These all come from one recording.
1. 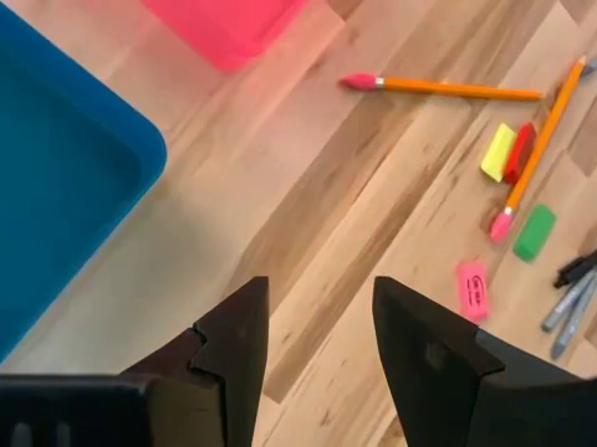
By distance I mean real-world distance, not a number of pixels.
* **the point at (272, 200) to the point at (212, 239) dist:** 5 centimetres
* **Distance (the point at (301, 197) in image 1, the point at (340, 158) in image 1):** 4 centimetres
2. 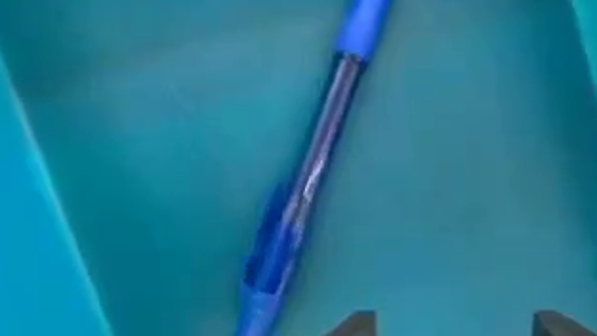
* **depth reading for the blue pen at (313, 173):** 19 centimetres
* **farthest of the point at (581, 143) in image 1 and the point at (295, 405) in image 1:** the point at (581, 143) in image 1
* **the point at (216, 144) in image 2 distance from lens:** 19 centimetres
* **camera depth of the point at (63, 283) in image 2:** 18 centimetres
